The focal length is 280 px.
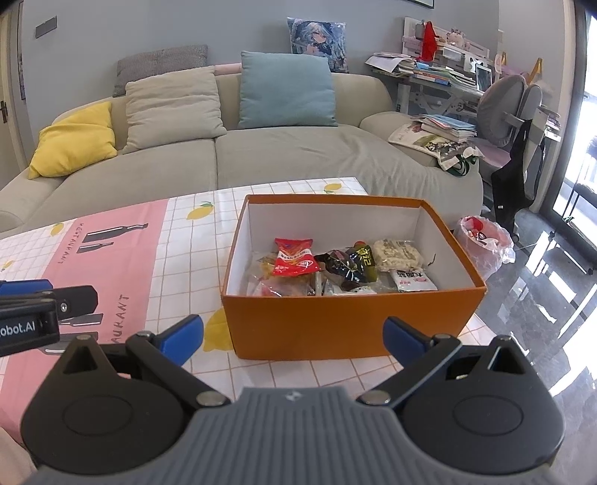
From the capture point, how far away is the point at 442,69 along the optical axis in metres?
0.94

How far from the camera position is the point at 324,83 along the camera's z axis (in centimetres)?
112.7

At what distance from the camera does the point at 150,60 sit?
1.01m

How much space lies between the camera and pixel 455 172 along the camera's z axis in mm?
896

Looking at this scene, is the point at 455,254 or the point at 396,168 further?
the point at 396,168

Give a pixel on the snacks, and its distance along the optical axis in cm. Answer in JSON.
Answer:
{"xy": [335, 267], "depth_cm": 36.3}

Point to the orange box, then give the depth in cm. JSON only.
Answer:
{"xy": [346, 324], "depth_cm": 28.1}

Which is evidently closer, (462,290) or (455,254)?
(462,290)

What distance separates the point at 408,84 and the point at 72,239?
1701 millimetres

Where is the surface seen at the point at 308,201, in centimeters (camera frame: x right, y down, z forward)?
(2.1, -7.7, 42.1)

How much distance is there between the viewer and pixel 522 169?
0.89m

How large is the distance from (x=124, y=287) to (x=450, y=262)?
0.51 m

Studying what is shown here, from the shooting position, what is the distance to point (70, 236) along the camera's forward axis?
0.52 meters

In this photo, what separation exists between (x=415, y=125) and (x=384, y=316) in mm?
1104

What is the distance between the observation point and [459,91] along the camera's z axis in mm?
928

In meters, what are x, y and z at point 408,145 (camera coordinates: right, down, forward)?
(0.460, -0.430, 1.011)

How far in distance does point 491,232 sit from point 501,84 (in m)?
0.65

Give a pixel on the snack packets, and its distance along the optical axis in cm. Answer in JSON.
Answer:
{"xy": [296, 257], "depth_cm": 38.8}

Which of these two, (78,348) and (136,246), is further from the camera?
(136,246)

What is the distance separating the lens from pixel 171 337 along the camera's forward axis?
0.10 metres
